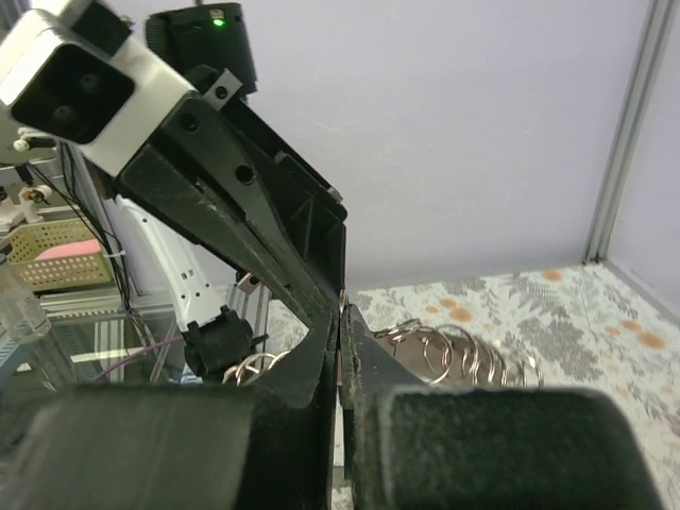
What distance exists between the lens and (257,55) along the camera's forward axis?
689 millimetres

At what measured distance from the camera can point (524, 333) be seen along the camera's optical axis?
71.1 cm

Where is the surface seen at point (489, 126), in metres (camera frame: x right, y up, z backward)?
(0.273, 0.249, -0.777)

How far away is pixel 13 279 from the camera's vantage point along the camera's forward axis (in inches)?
28.76

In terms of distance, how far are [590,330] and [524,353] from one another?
13.6 cm

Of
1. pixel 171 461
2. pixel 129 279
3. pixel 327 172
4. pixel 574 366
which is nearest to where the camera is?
pixel 171 461

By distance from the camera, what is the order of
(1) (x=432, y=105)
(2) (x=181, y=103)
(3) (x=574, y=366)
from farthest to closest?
(1) (x=432, y=105) > (3) (x=574, y=366) > (2) (x=181, y=103)

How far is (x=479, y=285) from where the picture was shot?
83.9cm

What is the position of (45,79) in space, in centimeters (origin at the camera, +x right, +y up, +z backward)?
(-11.5, 6.9, -15.8)

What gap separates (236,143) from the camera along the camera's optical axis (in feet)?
0.599

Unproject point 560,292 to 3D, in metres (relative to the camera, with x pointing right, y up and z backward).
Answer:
(0.420, -0.064, -0.800)

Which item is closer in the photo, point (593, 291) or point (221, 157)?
point (221, 157)

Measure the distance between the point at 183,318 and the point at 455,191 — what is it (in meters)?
0.570

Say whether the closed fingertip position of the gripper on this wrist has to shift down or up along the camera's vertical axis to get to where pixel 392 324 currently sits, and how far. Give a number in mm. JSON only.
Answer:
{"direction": "down", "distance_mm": 99}

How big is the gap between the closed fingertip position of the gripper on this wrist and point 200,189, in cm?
8.9

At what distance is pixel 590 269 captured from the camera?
2.821 ft

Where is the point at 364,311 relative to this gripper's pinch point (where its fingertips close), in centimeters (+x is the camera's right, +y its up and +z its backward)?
(4.1, -8.0, -64.4)

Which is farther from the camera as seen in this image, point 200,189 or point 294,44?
point 294,44

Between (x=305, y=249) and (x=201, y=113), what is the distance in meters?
0.074

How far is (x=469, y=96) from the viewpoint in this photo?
29.36 inches

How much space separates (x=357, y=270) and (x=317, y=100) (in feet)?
1.199

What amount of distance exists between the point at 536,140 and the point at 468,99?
0.166 metres

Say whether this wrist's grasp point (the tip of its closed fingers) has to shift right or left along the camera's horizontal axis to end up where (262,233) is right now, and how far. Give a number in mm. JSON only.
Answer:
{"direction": "left", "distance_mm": 34}

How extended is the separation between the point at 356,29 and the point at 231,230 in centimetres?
61.9

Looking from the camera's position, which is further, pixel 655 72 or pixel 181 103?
pixel 655 72

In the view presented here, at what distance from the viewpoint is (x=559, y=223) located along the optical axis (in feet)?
2.933

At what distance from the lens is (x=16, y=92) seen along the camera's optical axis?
0.157 meters
